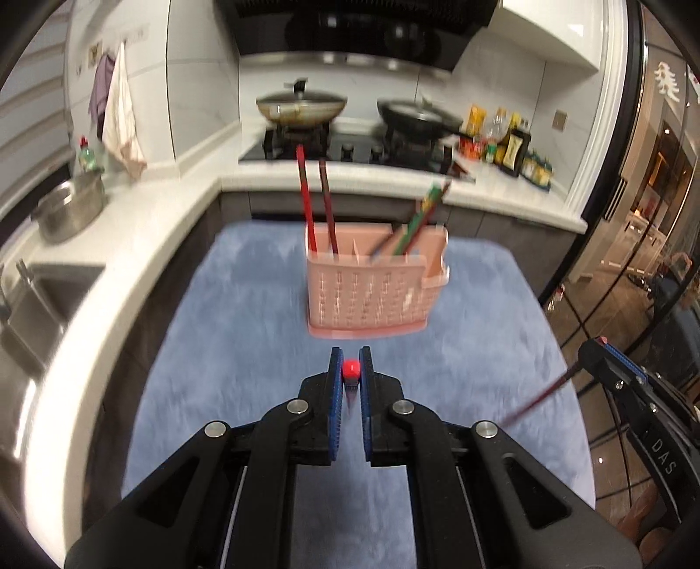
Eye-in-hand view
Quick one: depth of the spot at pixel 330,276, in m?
Maybe 0.305 m.
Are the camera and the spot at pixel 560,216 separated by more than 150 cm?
no
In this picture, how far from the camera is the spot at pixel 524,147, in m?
About 0.823 m.
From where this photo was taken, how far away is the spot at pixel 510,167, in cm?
Depth: 90.2 cm.
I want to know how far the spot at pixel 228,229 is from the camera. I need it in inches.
The spot at pixel 228,229 sits about 21.5 in away.
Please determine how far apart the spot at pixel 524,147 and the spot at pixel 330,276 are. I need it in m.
I get 1.049 m.
